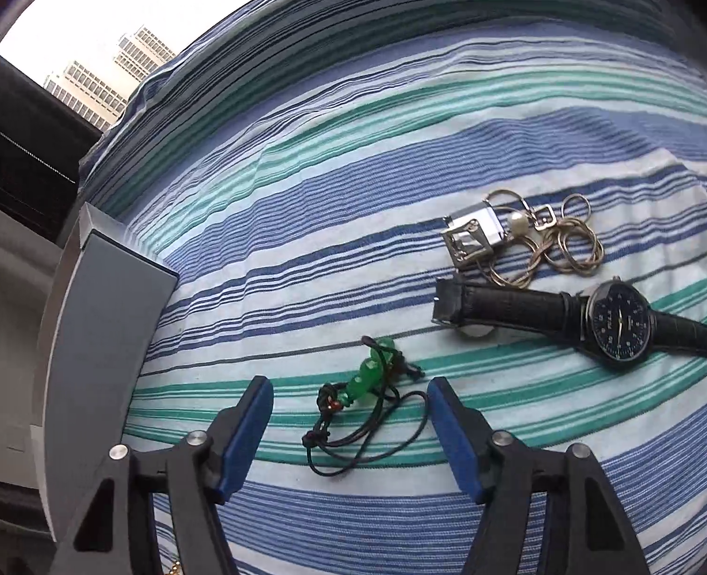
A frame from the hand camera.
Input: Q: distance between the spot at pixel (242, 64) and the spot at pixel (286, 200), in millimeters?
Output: That's roughly 242 millimeters.
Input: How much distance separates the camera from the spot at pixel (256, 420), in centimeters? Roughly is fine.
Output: Estimated at 9 centimeters.
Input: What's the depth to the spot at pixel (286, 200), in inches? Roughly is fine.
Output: 8 inches.
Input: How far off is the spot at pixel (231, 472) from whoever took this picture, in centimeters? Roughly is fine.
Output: That's 6 centimeters.
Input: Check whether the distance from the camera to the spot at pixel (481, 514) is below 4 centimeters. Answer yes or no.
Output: no
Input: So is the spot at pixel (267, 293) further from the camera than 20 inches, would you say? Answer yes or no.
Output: no
